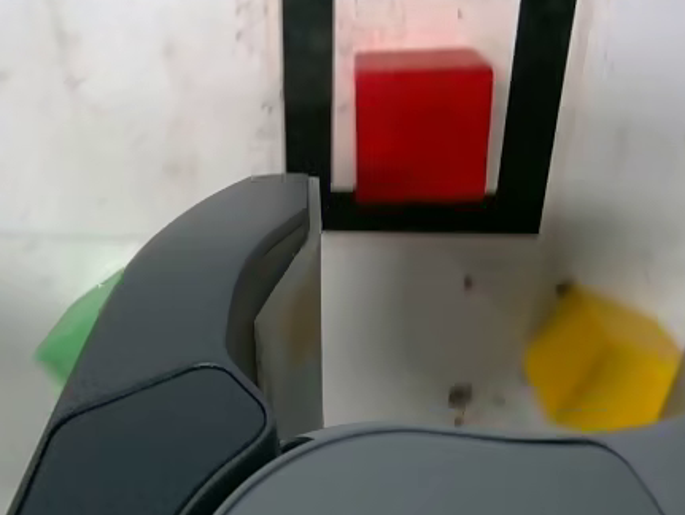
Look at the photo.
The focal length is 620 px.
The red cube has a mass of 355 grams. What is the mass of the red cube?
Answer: 355 grams
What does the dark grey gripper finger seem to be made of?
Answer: Probably plastic
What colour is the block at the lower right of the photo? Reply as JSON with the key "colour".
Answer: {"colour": "yellow"}
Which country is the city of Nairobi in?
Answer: Kenya
Depth to the red cube at (425, 124), please. Answer in m. Round it.
Answer: About 0.18 m
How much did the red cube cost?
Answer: Can't tell from the photo
